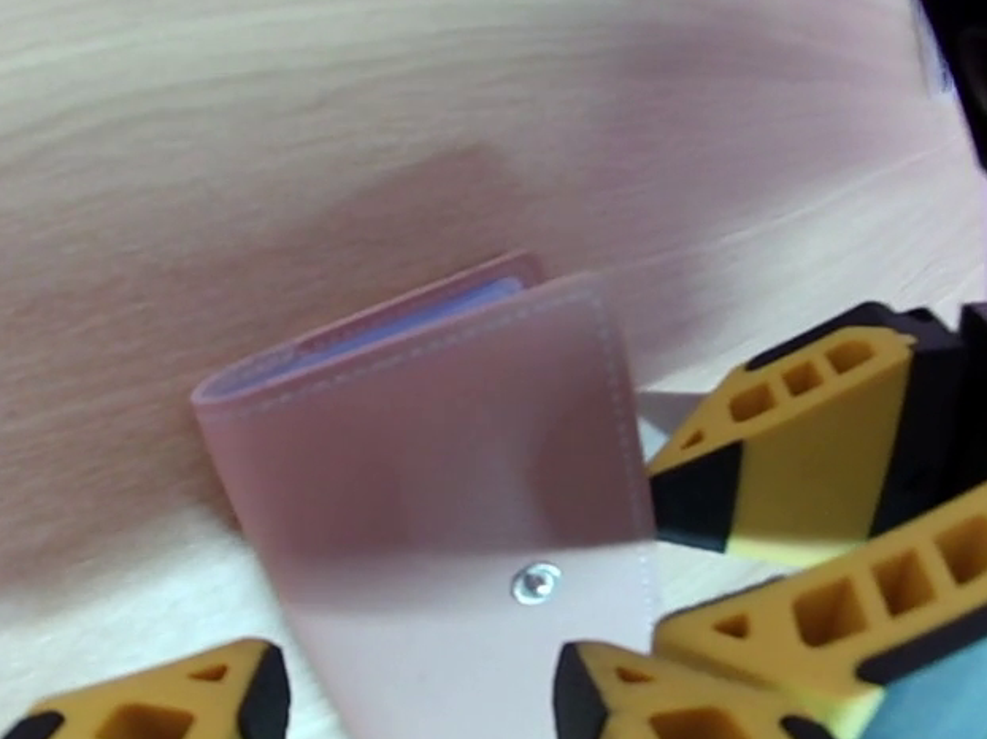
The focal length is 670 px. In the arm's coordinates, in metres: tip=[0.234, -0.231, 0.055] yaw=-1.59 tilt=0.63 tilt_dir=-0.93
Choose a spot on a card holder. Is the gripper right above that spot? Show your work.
Card holder: pixel (438, 481)
Going straight down, the gripper lands at: (352, 598)
Offset right in the picture: about 0.013 m
Offset up in the picture: about 0.022 m
Picture right, in the arm's axes = (cos(yaw), sin(yaw)) = (cos(-1.59), sin(-1.59)) = (-0.019, -1.000)
Picture up, in the arm's axes = (-sin(yaw), cos(yaw)) = (1.000, -0.019)
Move = offset right * picture right + offset up * picture up = 0.013 * (-0.019, -1.000) + 0.022 * (1.000, -0.019) = (0.022, -0.013) m
New position = tip + move = (0.234, -0.231) + (0.022, -0.013) = (0.256, -0.244) m
Distance to move = sqrt(0.022^2 + (-0.013)^2) = 0.026 m
Lined up (within 0.02 m)? 0.026 >= 0.02, so no
